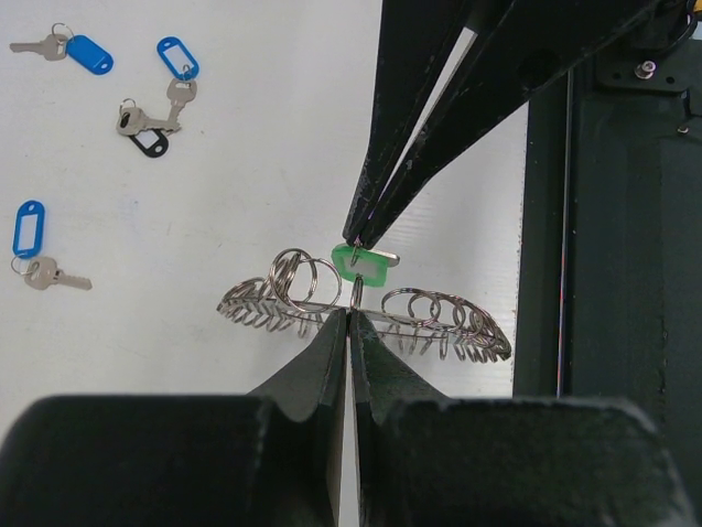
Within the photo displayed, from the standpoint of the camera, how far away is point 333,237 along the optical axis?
32.8 cm

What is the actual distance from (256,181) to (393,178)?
0.237 metres

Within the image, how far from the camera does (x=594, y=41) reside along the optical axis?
0.265ft

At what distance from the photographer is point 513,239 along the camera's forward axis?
322 mm

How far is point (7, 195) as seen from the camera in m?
0.348

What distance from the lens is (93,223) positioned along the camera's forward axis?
33.9cm

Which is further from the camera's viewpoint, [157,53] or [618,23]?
[157,53]

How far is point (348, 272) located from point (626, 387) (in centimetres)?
24.5

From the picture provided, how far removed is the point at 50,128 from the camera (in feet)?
1.183

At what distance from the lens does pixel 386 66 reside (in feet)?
0.335

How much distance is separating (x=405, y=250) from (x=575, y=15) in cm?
24.6

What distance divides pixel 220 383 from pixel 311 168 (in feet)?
0.574

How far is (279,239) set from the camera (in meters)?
0.329

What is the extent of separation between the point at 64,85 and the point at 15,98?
0.140 feet

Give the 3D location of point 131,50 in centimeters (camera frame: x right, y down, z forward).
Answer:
(-19.0, -18.5, 37.5)

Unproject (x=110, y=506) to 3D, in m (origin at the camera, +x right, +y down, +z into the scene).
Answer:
(-0.016, 0.016, 0.029)

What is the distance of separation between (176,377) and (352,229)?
0.228m

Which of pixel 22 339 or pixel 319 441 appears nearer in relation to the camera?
pixel 319 441

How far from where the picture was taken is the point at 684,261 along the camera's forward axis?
1.004ft

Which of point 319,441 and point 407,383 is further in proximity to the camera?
point 407,383

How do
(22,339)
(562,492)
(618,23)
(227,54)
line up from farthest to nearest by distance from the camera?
(227,54) > (22,339) > (618,23) > (562,492)

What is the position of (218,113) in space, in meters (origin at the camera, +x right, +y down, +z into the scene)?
(-0.109, -0.124, 0.357)

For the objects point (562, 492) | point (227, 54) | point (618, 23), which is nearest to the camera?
point (562, 492)
